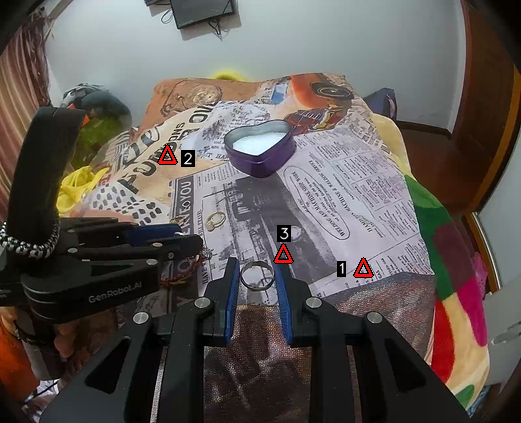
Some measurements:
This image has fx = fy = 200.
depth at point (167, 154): 30.4 cm.
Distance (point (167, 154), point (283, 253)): 25.9 cm.
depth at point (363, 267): 13.6 cm.
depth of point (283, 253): 16.0 cm.
